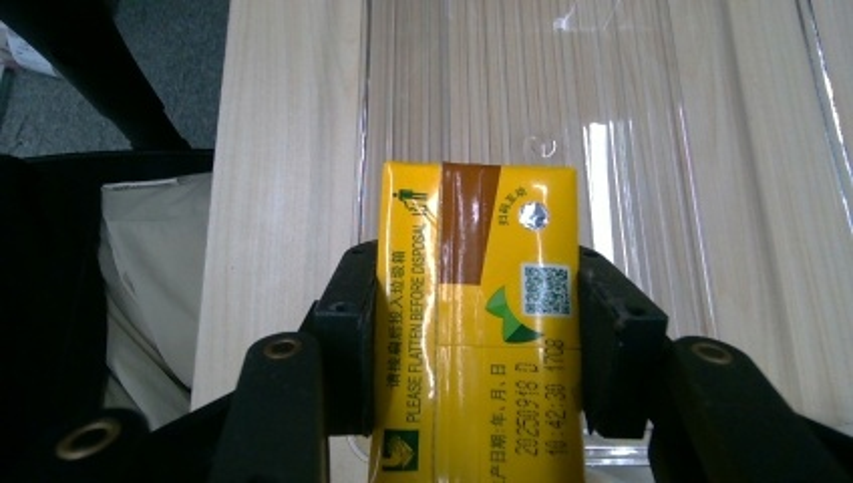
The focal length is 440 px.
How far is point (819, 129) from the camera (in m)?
0.220
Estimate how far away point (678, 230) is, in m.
0.209
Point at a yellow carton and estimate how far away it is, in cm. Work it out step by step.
Pixel: (477, 337)
Edges: (377, 323), (576, 323)
Size in the image = 576 − 377 = 199 px
Real size ≈ 3.2 cm
Distance = focal length × real size ÷ size in the image = 440 × 3.2 ÷ 199 = 7.1 cm
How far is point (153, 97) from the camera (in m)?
0.404
